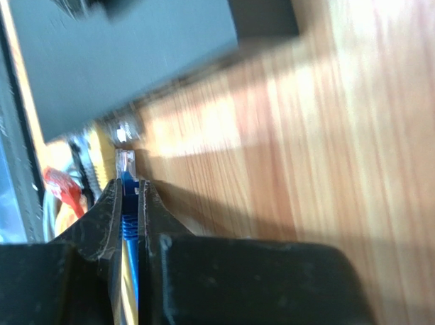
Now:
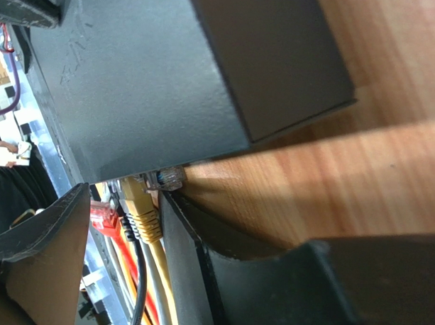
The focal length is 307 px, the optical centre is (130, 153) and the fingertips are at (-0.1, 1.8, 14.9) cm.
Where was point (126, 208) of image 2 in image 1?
[89, 161]
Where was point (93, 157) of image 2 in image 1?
[64, 106]
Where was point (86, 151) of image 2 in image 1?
[56, 100]
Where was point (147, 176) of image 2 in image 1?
[111, 131]
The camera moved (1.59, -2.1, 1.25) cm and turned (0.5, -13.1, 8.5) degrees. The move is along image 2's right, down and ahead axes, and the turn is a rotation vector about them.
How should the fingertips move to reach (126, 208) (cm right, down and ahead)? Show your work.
Same point in image 1: (89, 161)
Lens distortion: small
Without the rotation = (89, 161) rotated by (-0.5, 13.1, -8.5) degrees = (161, 164)
Parallax in y = 164 - 208 = -44 px
Pixels from centre = 164 - 153 = 11 px
Depth = (focal length * move down - pixels from centre * move ahead) / parallax = (307 * (-2.1) - 11 * 1.25) / (-44) = (-644.7 - 13.75) / (-44) = -658.45 / (-44) = 15.0 cm
Right of the camera = (x - centre x) * depth / focal length = (126 - 130) * 15.0 / 307 = -0.2 cm
Down from the camera = (y - centre y) * depth / focal length = (208 - 153) * 15.0 / 307 = 2.7 cm
Offset = (right, down, depth) - fingertips = (-0.2, 2.7, 15.0) - (-0.1, 1.8, 14.9) = (-0.1, 0.9, 0.1) cm
Between the fingers? yes
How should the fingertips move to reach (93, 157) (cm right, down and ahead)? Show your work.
Same point in image 1: (64, 106)
Lens distortion: small
Without the rotation = (64, 106) rotated by (-0.5, 13.1, -8.5) degrees = (129, 115)
Parallax in y = 115 - 157 = -42 px
Pixels from centre = 115 - 153 = -38 px
Depth = (focal length * move down - pixels from centre * move ahead) / parallax = (307 * (-2.1) - (-38) * 1.25) / (-42) = (-644.7 - (-47.5)) / (-42) = -597.2 / (-42) = 14.2 cm
Right of the camera = (x - centre x) * depth / focal length = (93 - 130) * 14.2 / 307 = -1.7 cm
Down from the camera = (y - centre y) * depth / focal length = (157 - 153) * 14.2 / 307 = 0.2 cm
Offset = (right, down, depth) - fingertips = (-1.7, 0.2, 14.2) - (-0.1, 1.8, 14.9) = (-1.6, -1.6, -0.7) cm
Between the fingers? maybe
